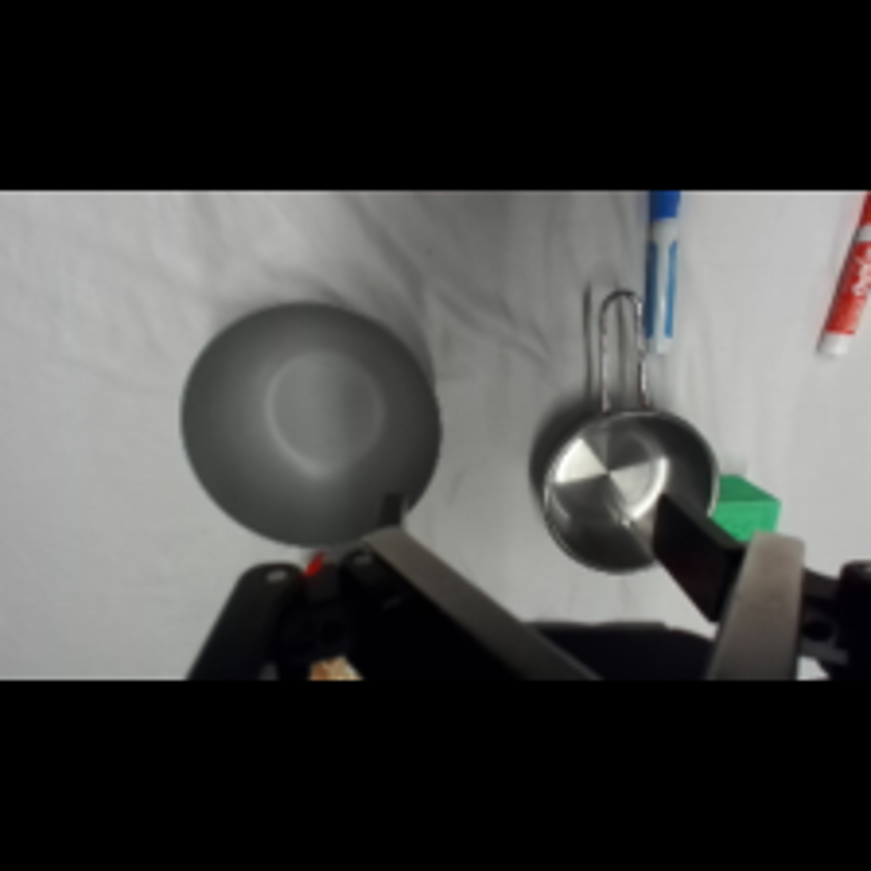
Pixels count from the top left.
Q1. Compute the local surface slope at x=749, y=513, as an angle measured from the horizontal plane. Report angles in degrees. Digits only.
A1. 7

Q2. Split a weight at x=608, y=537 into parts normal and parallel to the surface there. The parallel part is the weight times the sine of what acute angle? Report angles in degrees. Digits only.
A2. 35

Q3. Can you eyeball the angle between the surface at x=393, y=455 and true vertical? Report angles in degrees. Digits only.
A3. 61

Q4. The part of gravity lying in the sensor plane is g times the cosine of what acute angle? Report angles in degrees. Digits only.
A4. 73

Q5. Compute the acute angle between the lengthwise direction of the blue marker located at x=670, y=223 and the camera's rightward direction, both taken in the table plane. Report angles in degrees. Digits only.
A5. 85

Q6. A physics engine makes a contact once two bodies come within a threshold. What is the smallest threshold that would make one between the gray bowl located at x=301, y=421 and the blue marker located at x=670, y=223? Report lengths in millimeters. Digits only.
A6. 168

